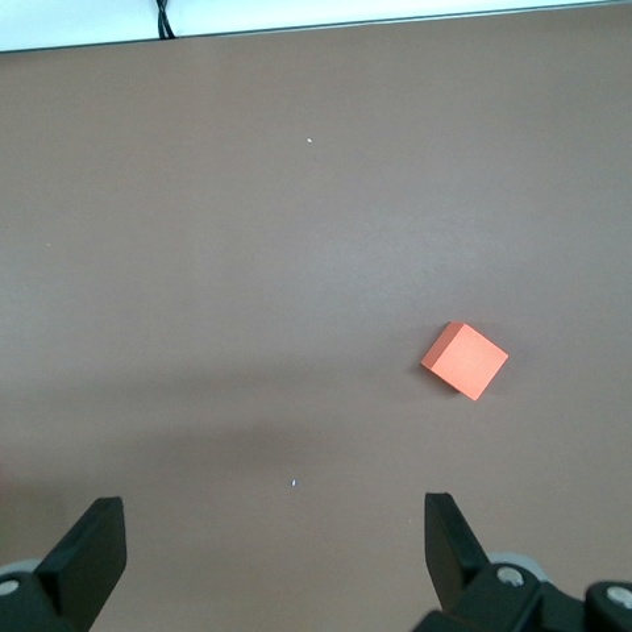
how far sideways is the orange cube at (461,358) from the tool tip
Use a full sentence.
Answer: The lateral shift required before the jaws line up with the orange cube at (461,358) is 7.0 in to the right.
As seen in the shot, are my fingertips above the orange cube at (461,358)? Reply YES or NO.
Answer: NO.
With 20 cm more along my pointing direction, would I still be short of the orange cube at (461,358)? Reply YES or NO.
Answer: YES
